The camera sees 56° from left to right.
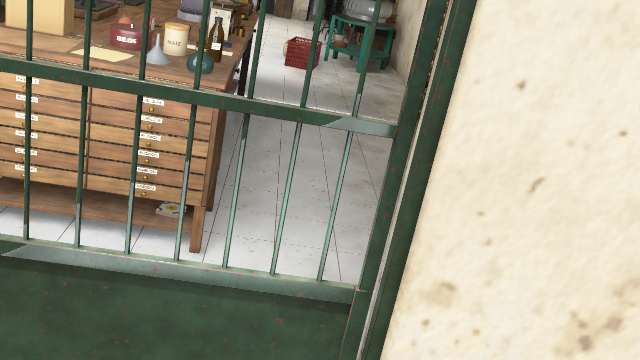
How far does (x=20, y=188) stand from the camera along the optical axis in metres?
2.905

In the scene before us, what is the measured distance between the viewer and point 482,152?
4.491 ft

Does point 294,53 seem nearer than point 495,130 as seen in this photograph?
No

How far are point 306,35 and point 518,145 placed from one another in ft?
31.048

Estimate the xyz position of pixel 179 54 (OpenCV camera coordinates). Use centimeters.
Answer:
(-67.1, -60.0, 290.0)

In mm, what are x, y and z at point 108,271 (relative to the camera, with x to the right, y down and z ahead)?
(-554, 240, 1590)

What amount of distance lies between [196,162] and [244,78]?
2897 mm

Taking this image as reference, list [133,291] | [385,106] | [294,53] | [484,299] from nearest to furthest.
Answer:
[484,299] → [133,291] → [385,106] → [294,53]

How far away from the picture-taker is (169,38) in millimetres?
2867

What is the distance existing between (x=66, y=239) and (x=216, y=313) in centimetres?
143.8

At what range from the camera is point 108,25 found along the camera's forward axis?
3417 mm

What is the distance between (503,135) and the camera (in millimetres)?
1356

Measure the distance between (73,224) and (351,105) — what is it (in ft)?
12.550

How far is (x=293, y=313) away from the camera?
5.450ft

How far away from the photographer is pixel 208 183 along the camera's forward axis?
108.39 inches

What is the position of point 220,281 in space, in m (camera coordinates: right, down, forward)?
(-0.263, 0.268, 1.605)

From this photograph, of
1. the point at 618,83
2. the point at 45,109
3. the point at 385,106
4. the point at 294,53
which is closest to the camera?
the point at 618,83

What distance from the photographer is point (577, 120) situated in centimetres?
135.0

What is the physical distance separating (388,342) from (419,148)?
527 mm

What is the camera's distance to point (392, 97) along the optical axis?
23.119ft

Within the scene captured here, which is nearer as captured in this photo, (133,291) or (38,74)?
(38,74)

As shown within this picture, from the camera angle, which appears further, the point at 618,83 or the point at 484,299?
the point at 484,299

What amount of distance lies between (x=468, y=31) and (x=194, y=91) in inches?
25.10
